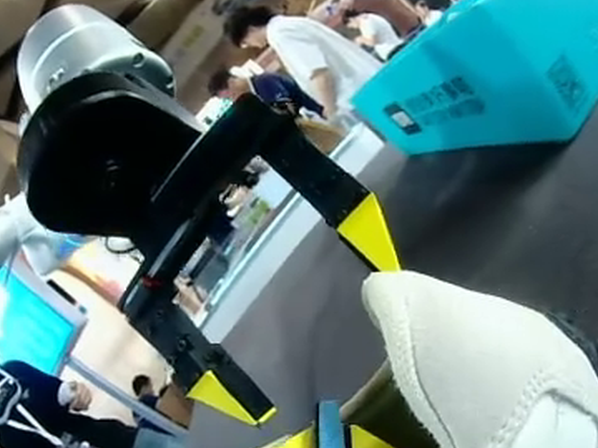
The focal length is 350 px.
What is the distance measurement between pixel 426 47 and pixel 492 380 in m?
0.328

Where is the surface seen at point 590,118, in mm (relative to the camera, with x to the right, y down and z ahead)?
(251, -114, 224)

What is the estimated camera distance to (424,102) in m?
0.387

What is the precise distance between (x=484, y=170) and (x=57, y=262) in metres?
0.694

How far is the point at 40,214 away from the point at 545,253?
27.1 centimetres

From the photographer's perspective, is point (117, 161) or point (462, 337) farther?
point (117, 161)

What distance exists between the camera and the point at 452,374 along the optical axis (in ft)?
0.194

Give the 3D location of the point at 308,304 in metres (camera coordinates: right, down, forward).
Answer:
(0.012, 0.112, 0.479)

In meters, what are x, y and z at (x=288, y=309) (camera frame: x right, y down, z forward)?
(-0.018, 0.134, 0.539)

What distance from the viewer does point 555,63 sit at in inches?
8.52

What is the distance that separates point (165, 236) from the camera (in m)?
0.168

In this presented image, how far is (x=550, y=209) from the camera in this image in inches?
8.04

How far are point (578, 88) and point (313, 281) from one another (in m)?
0.440

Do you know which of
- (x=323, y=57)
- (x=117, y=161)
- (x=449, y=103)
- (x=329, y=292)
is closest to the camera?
(x=117, y=161)

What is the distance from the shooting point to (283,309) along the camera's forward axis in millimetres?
558

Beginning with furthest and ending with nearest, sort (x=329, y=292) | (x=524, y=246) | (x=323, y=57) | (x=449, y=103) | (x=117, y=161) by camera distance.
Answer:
(x=323, y=57) → (x=329, y=292) → (x=449, y=103) → (x=524, y=246) → (x=117, y=161)

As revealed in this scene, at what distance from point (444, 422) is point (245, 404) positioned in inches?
4.33

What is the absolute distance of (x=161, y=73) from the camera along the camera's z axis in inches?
8.09

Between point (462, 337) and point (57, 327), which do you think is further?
point (57, 327)

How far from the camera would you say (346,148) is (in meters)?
1.276

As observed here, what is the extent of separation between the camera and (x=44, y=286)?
1.140 m
